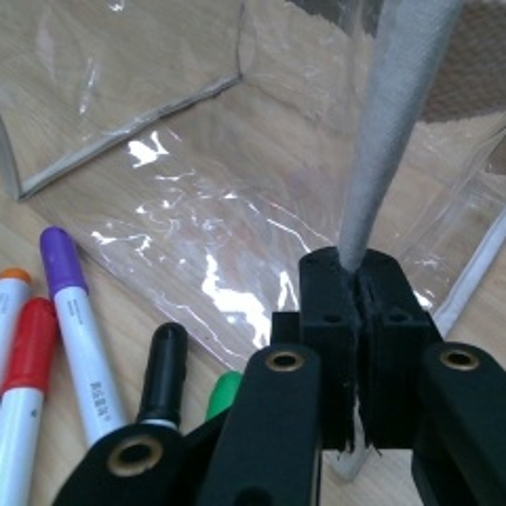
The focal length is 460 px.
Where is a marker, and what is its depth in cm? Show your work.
Location: (13, 443)
Edges: (3, 400), (40, 406)
Size in pixels = sqrt((40 - 3)**2 + (406 - 400)**2) = 37 px
Real size ~ 1.4 cm
Distance from the camera = focal length * real size / size in pixels = 460 * 1.4 / 37 = 17.4 cm
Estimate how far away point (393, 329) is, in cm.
7.8
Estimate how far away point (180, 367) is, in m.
0.198
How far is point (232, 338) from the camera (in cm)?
21.8
